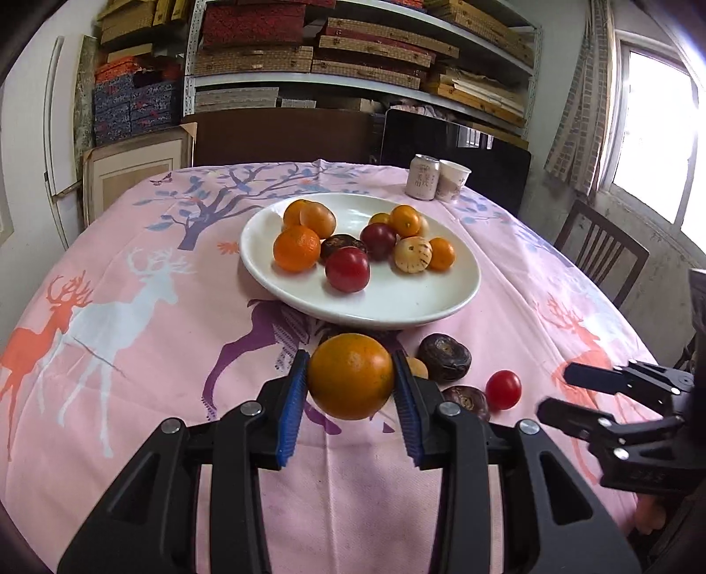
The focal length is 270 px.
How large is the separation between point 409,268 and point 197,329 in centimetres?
20.8

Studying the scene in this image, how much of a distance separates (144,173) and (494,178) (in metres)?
1.803

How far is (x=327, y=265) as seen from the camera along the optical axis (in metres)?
0.237

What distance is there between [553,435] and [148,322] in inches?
13.78

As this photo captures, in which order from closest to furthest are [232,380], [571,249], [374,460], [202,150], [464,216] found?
1. [374,460]
2. [232,380]
3. [464,216]
4. [202,150]
5. [571,249]

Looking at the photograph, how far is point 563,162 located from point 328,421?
1692 millimetres

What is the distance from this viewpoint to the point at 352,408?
101 mm

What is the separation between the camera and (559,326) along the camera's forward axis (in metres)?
0.259

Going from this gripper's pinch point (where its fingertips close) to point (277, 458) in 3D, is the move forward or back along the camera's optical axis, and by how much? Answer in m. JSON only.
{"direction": "back", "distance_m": 0.070}

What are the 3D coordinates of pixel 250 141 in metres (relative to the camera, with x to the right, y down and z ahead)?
(-0.437, -0.667, 1.021)

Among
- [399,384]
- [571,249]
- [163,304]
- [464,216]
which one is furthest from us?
[571,249]

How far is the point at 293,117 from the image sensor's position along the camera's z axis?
3.338 feet

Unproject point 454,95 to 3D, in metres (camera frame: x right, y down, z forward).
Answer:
(0.535, -0.989, 1.038)

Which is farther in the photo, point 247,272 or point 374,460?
point 247,272

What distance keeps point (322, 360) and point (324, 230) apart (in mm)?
188

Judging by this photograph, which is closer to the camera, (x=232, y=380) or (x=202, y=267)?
(x=232, y=380)

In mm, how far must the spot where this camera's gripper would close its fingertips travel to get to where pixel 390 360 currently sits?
28

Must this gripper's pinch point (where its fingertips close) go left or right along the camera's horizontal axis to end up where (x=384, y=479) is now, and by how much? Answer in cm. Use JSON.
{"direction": "right", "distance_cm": 2.1}

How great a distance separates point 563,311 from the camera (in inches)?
11.22

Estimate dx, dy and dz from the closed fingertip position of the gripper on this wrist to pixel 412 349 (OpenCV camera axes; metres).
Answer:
(0.051, 0.013, 0.082)

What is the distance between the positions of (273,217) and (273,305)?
0.138 metres

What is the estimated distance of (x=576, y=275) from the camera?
360mm

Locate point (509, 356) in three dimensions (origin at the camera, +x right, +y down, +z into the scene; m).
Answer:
(0.150, 0.061, 0.218)

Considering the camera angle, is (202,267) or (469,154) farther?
(469,154)

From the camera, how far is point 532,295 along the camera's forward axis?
0.985 feet

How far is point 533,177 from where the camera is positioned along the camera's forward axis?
1324 mm

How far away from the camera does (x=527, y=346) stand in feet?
0.748
